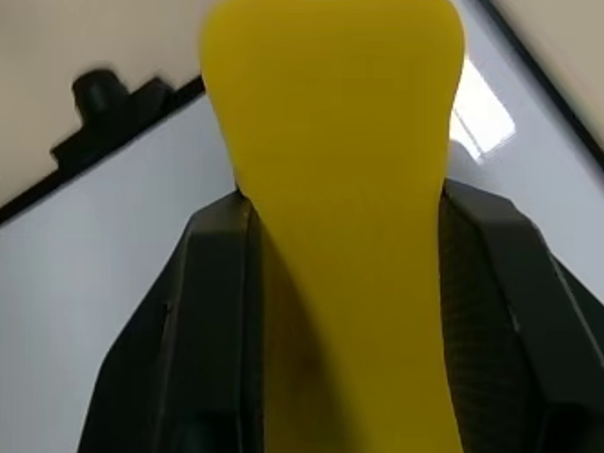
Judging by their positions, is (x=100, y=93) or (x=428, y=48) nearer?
(x=428, y=48)

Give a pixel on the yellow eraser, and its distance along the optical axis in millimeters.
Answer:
(339, 239), 94 millimeters

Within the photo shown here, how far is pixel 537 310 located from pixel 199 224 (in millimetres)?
40

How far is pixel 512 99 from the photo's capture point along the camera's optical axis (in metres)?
0.135

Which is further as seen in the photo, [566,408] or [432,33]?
[432,33]

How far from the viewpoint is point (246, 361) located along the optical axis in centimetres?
6.7

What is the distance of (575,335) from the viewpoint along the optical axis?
6.8cm

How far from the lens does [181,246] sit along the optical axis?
0.277 feet

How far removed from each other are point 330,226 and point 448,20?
3.1 centimetres

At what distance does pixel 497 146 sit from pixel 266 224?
59 millimetres

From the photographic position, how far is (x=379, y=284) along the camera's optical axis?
0.096m

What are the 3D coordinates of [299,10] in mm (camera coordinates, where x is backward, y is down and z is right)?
(-90, -28, 0)

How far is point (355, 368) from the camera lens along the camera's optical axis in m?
0.098

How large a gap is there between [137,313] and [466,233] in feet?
0.126

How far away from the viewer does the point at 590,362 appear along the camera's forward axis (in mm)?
67

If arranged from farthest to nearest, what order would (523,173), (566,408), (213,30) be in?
(523,173), (213,30), (566,408)

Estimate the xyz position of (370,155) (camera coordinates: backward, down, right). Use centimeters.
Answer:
(-9.2, -0.9, 0.9)

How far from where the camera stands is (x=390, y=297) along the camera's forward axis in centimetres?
9.6
